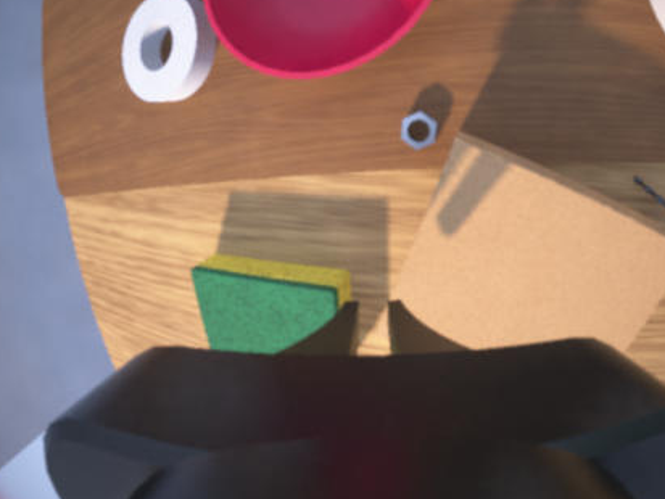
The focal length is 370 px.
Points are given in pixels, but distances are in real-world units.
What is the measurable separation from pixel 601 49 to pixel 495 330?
14.4 cm

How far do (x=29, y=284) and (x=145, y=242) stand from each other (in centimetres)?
36.5

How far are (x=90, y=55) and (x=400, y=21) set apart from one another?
10.15 inches

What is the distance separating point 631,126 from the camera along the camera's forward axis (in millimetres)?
131

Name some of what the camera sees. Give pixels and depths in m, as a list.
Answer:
- box (530, 256): 0.137 m
- sponge (264, 301): 0.214 m
- nut (408, 131): 0.169 m

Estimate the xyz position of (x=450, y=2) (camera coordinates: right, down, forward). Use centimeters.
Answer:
(5.4, -11.6, 14.2)

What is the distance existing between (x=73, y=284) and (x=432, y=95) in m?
0.62

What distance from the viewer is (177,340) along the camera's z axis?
0.31 m

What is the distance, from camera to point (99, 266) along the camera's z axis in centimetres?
32.2

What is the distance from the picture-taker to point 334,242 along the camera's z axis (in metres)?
0.21

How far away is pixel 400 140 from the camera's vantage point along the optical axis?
0.18m

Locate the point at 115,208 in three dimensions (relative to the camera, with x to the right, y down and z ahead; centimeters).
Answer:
(-18.6, -3.0, 28.0)

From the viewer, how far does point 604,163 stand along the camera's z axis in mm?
145

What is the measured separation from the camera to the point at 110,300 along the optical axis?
33.4 cm

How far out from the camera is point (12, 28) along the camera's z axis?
1.067ft
